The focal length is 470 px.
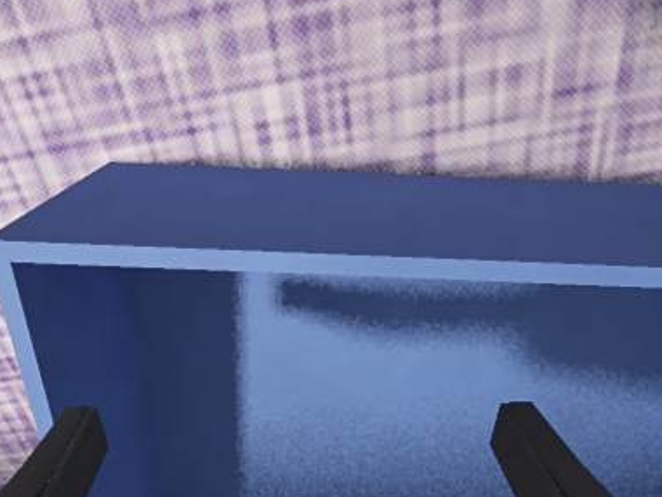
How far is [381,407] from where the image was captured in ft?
0.725

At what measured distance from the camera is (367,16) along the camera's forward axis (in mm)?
165

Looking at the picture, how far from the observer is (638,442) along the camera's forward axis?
240mm

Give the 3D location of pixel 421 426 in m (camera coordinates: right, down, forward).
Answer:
(0.044, 0.090, 0.227)

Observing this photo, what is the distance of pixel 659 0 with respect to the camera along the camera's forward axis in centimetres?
17.2

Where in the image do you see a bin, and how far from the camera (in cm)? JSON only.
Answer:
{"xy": [365, 414], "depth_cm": 22.2}

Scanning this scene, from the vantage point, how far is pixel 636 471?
248 mm

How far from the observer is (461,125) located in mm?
180

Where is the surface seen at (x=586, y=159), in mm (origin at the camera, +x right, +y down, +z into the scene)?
(92, -30, 188)

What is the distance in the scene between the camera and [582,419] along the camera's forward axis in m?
0.232

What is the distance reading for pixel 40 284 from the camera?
0.112 metres
